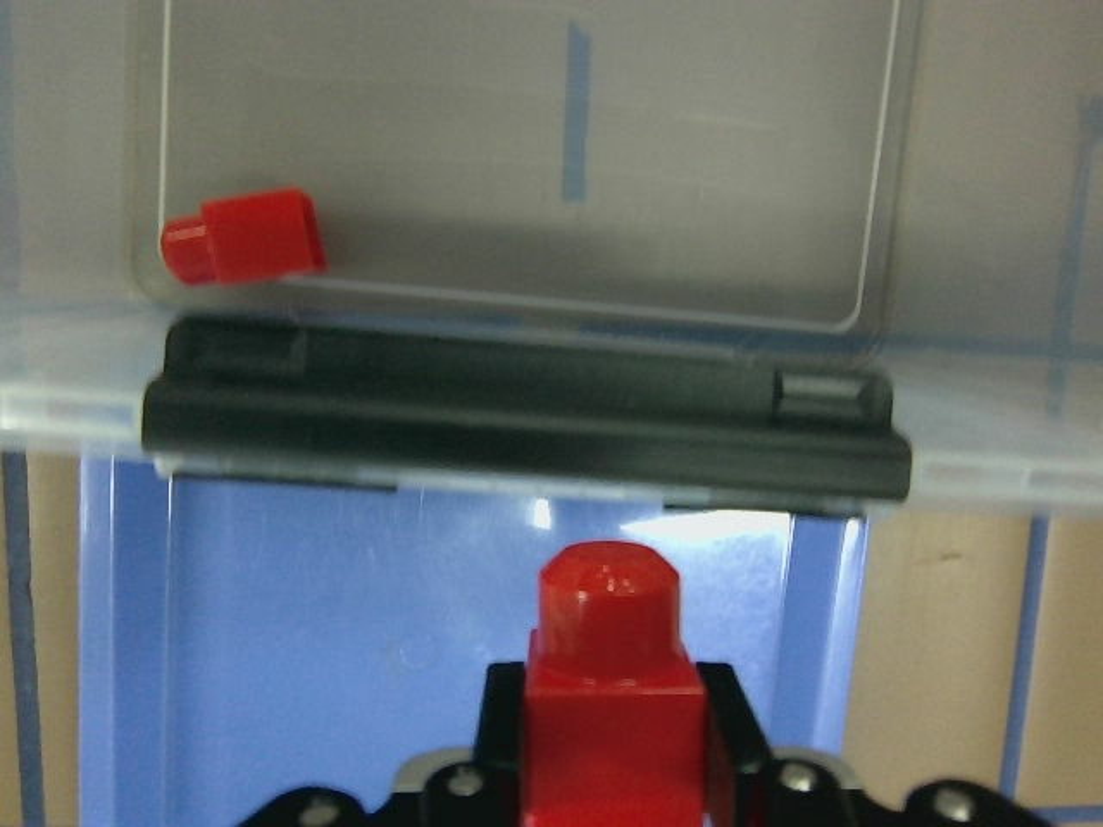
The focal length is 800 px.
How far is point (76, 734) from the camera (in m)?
0.356
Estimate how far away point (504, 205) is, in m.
0.341
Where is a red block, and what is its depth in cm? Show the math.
Pixel: (259, 236)
Edges: (163, 252), (316, 227)
Size in the image = sqrt((316 - 163)^2 + (252 - 227)^2) = 155 px
True size: about 5.8 cm
Distance = focal length * true size / size in the image = 800 * 5.8 / 155 = 29.9 cm
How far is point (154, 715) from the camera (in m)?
0.350
